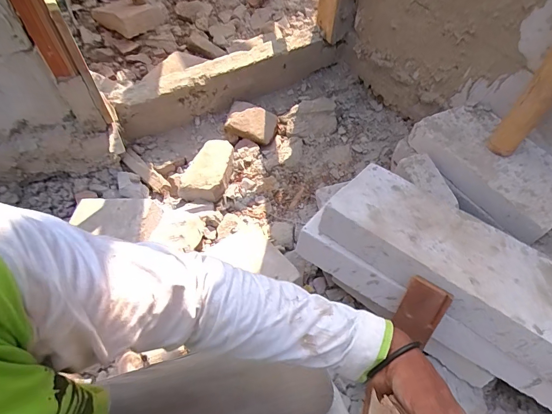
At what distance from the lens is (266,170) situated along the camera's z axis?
1151mm

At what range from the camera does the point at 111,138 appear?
1.032 meters

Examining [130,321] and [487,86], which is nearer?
[130,321]

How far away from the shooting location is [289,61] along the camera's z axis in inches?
49.73

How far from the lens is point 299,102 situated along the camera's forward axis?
1.296 metres

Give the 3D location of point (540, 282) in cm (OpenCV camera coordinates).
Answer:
(47.2, 13.4, 61.4)

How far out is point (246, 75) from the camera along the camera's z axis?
1211mm

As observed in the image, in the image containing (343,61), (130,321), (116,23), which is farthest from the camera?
(116,23)

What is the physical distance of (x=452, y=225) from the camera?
0.692 m

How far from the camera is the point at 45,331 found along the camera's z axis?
8.90 inches

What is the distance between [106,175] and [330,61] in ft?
2.942

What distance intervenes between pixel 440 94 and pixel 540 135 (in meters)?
0.311

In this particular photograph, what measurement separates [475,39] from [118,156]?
1043mm

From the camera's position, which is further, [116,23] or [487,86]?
[116,23]

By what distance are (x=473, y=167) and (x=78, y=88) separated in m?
0.994

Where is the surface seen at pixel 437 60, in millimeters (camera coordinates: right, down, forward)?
(487, -441, 1055)

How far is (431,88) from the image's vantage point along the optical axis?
110.5cm

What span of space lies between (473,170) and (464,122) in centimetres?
16.7

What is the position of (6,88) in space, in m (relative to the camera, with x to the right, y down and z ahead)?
(-0.622, -0.274, 0.860)

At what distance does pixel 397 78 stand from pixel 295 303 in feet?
3.418

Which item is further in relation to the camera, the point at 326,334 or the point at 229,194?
the point at 229,194

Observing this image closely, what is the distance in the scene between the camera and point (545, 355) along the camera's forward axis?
0.541 metres

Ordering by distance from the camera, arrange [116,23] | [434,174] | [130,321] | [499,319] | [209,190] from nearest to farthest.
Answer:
[130,321] → [499,319] → [434,174] → [209,190] → [116,23]
